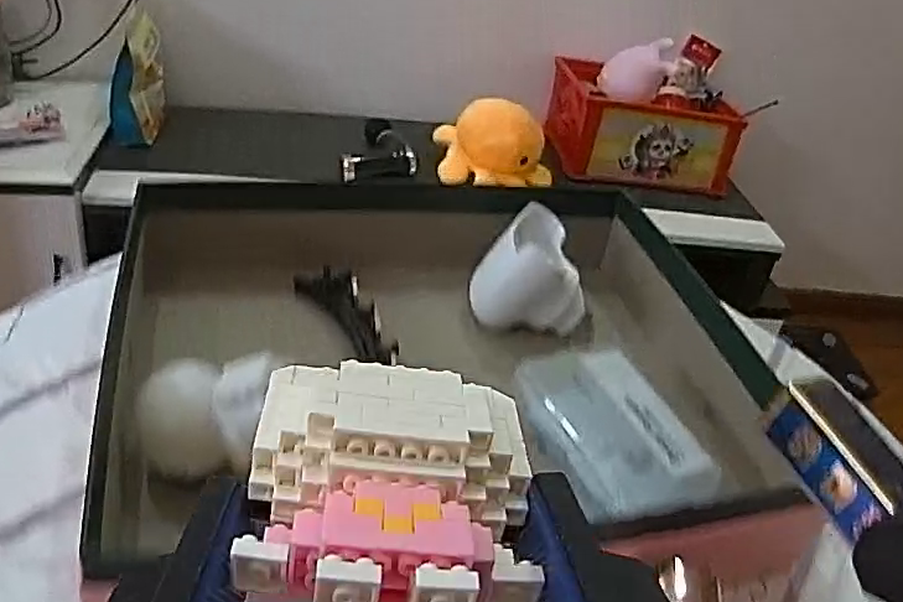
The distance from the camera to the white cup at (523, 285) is 38 centimetres.
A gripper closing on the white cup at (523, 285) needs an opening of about 5 centimetres.
